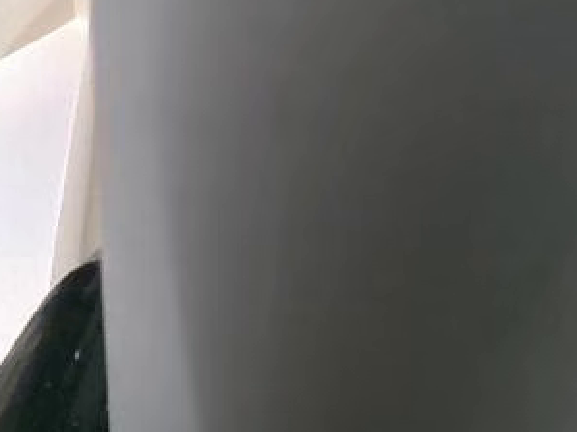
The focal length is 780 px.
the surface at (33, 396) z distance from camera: 2.6 in
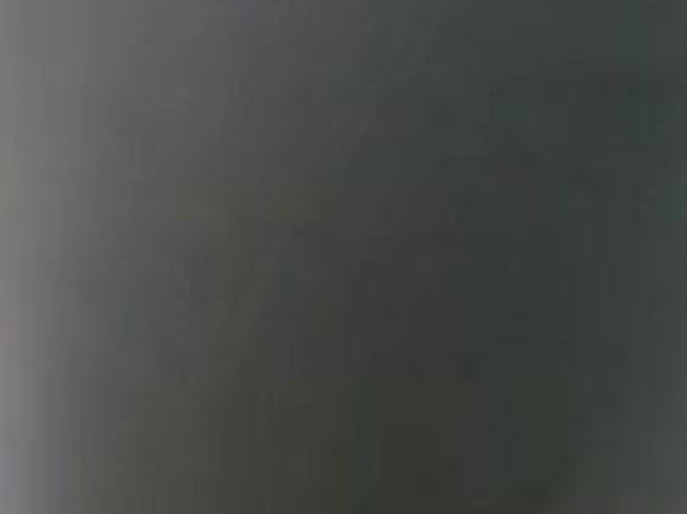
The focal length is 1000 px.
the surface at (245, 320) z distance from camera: 1.9 in
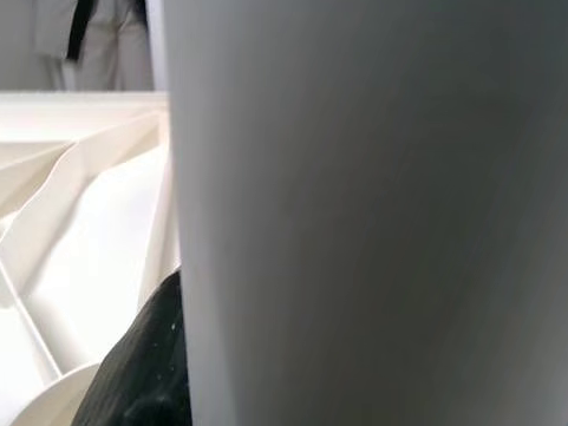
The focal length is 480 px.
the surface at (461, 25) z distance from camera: 1.8 in
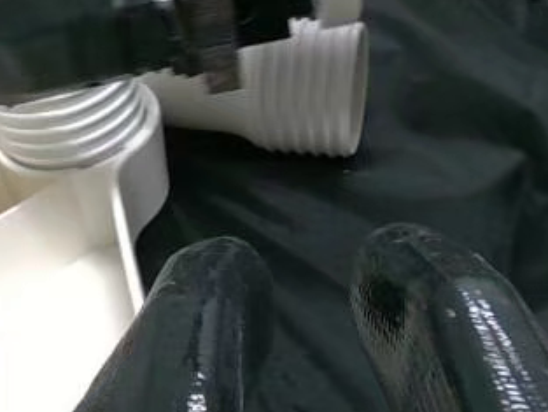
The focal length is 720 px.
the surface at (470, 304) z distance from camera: 2.8 in
